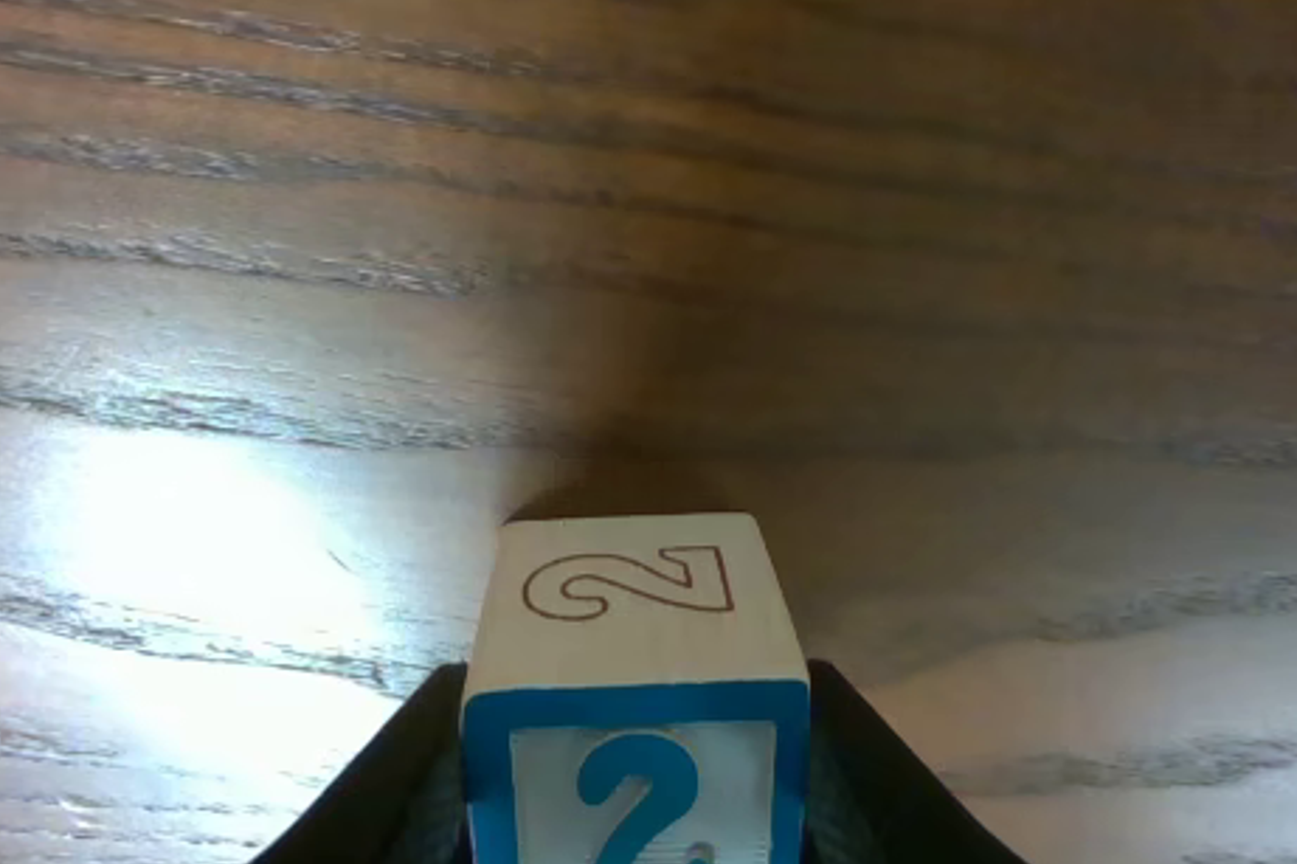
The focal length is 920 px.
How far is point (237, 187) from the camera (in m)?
0.09
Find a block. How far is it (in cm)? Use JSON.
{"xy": [640, 693], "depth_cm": 7.7}
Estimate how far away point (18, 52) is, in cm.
8.6
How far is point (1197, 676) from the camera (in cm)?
11.5
